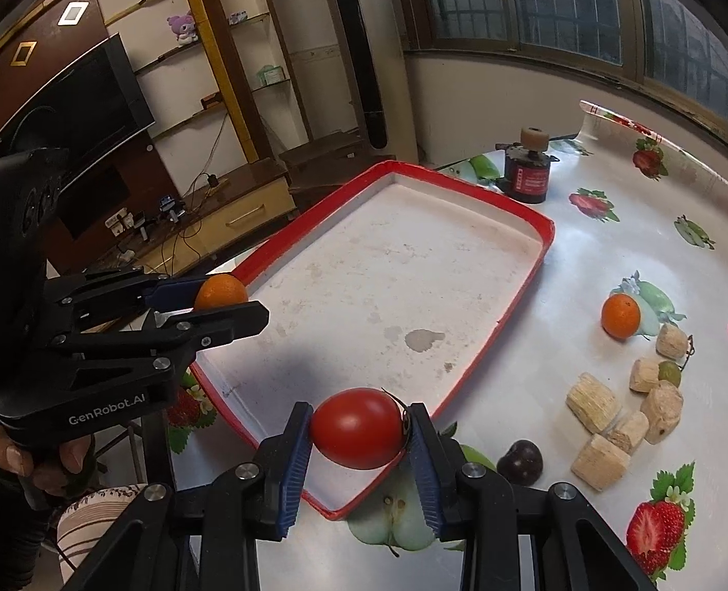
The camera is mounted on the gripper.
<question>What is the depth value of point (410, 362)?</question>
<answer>~21.5 centimeters</answer>
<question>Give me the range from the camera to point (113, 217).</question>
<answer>~152.3 centimeters</answer>
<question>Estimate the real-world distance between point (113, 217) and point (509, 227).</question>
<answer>~218.4 centimeters</answer>
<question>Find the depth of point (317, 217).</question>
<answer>~31.2 centimeters</answer>
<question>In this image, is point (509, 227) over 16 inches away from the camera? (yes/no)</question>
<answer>No</answer>
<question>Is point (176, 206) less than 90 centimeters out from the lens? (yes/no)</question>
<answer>No</answer>
